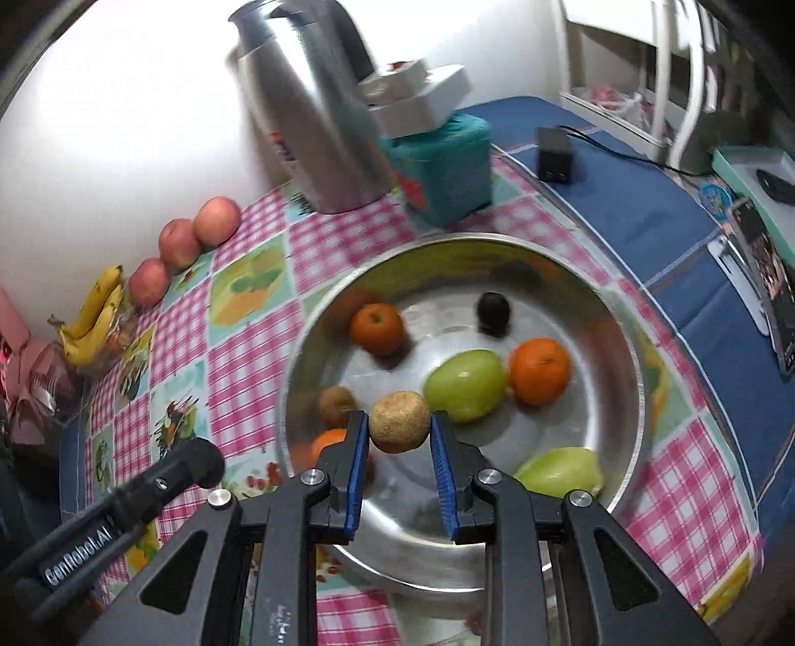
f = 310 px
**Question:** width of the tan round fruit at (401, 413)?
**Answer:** 2.4 cm

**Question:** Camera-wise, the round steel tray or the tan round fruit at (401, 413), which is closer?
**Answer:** The tan round fruit

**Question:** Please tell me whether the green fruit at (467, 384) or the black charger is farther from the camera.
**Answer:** The black charger

